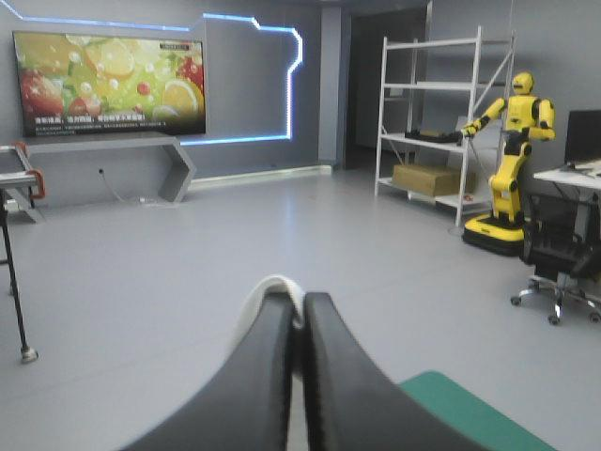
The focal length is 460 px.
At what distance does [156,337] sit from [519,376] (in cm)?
157.5

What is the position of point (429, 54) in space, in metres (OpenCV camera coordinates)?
(1.268, -1.419, 4.461)

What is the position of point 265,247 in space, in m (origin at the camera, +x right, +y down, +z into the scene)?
(-0.212, 0.305, 3.128)

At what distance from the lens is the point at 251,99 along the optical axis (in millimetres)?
4450

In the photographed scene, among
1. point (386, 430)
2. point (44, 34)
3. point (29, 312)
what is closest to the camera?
point (386, 430)

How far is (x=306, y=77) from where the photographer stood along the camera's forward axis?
4.903m

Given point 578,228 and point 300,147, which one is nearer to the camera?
point 578,228

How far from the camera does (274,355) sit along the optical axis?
8.5 cm

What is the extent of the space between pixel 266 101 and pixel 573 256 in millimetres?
3091

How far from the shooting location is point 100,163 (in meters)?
3.776

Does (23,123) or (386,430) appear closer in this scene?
(386,430)

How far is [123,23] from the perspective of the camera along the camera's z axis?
11.601 ft

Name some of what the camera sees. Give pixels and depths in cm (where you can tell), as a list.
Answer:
- T-shirt (267, 285)
- teal-green cover (460, 418): 87.5 cm

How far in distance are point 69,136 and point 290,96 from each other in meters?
2.193

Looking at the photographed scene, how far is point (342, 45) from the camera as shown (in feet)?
16.217

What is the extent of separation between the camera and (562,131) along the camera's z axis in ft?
11.901

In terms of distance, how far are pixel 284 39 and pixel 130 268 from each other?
279.5 cm

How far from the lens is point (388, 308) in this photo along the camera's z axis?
2442 mm
